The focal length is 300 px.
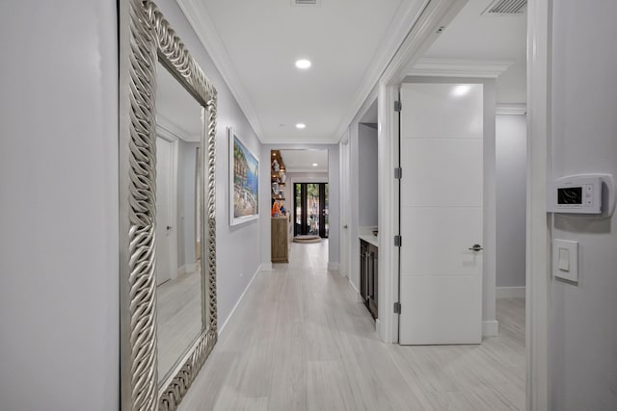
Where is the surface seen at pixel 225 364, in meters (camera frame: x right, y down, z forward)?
(-0.64, 1.22, 2.31)

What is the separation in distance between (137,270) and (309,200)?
10.5 metres

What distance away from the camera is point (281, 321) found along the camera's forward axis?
3158 mm

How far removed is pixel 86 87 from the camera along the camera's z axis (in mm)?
1005

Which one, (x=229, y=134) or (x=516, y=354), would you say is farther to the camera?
(x=229, y=134)

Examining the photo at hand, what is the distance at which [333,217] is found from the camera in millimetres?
5969

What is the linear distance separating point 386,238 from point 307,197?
903 centimetres

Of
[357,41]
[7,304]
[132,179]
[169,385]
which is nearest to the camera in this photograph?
[7,304]

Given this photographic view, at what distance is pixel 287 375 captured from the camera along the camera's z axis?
7.07ft

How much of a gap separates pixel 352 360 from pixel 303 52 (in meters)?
2.58

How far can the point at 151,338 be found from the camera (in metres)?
1.36

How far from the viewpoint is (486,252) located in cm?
282

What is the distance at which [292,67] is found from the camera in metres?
2.88

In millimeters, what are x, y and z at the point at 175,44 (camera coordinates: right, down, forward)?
(-725, -880, 1645)

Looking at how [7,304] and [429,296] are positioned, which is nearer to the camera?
[7,304]

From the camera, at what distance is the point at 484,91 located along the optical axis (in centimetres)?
286

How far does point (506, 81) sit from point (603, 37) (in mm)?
3014

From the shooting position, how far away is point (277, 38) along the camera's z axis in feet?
7.77

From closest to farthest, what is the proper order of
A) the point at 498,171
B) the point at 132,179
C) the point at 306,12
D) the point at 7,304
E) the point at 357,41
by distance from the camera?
1. the point at 7,304
2. the point at 132,179
3. the point at 306,12
4. the point at 357,41
5. the point at 498,171

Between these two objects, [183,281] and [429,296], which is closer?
[183,281]

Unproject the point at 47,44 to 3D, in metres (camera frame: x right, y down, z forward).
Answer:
(-0.74, -0.46, 0.85)

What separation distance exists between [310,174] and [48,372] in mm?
10731

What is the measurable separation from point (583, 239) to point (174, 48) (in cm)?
192
